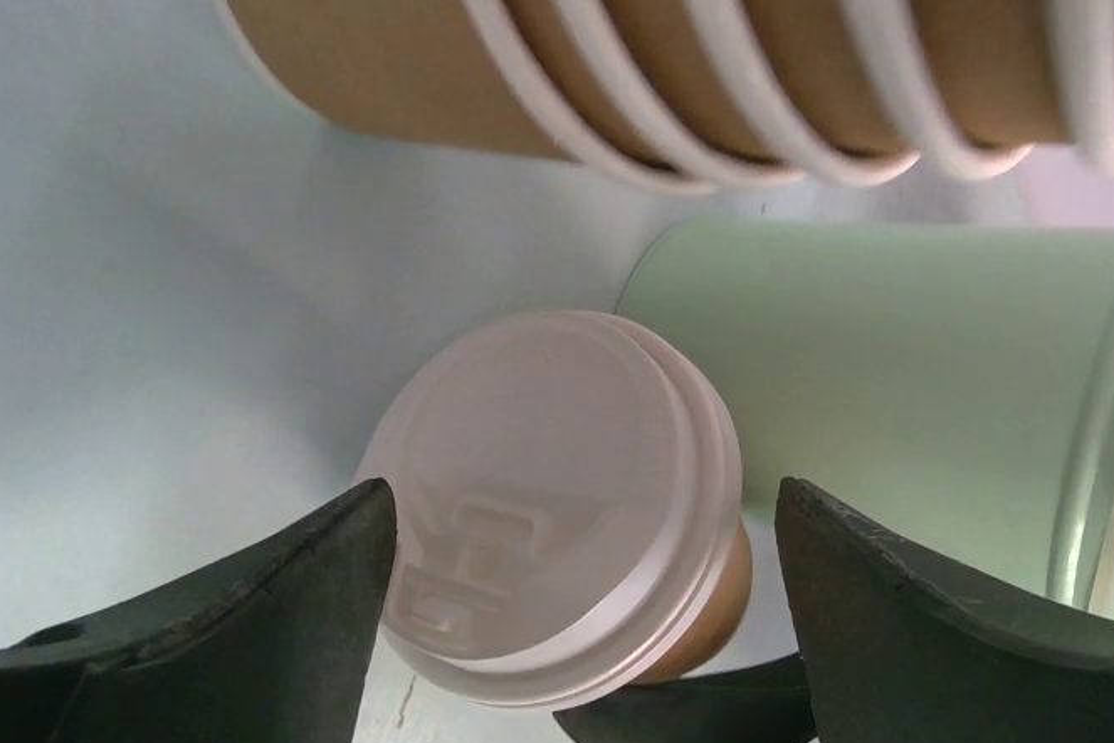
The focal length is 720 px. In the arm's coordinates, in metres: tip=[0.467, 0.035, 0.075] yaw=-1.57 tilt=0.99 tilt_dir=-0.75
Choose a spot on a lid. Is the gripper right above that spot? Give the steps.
Lid: at (550, 458)
Spot straight below the gripper: (584, 492)
Gap right in the image ≈ -0.009 m
Gap up in the image ≈ 0.009 m
Image right, in the arm's axes = (cos(yaw), sin(yaw)) = (cos(-1.57), sin(-1.57)) = (0.001, -1.000)
Image up, in the arm's axes = (-sin(yaw), cos(yaw)) = (1.000, 0.001)
Move = gap right × image right + gap up × image up = -0.009 × (0.001, -1.000) + 0.009 × (1.000, 0.001) = (0.009, 0.009) m
Target = tip + move = (0.467, 0.035) + (0.009, 0.009) = (0.476, 0.044) m
Length of the move = √(0.009² + 0.009²) = 0.013 m
Lined up (within 0.02 m)? 0.013 < 0.02, so yes
